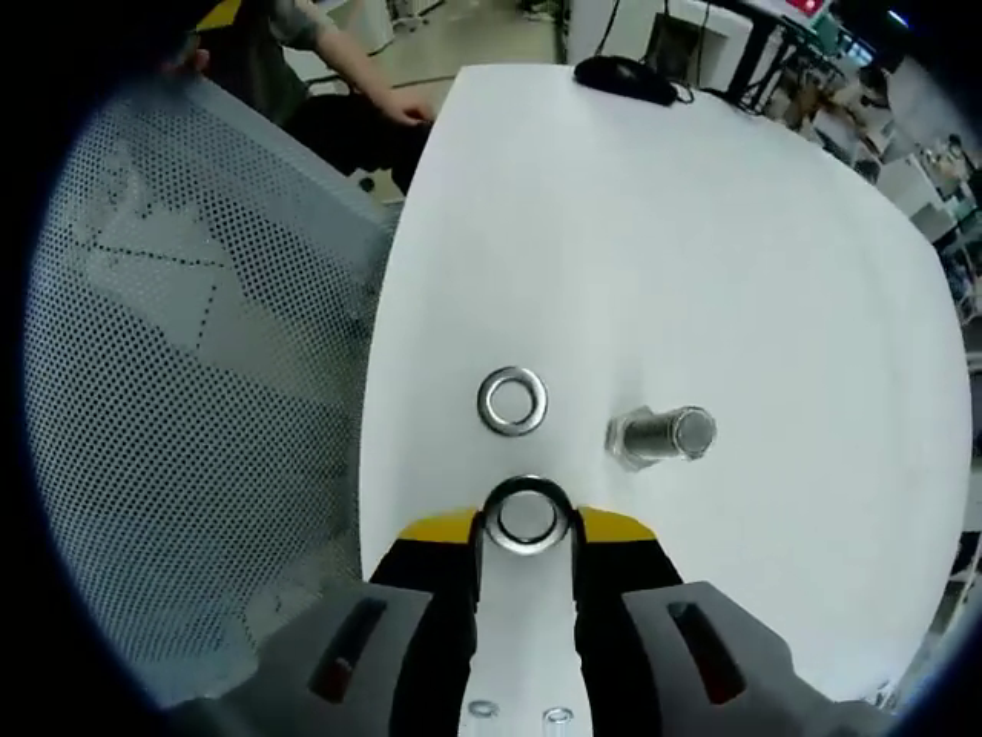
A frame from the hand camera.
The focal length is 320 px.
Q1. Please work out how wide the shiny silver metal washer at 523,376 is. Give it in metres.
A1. 0.037 metres

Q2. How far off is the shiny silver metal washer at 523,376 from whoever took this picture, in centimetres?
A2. 17.5 centimetres

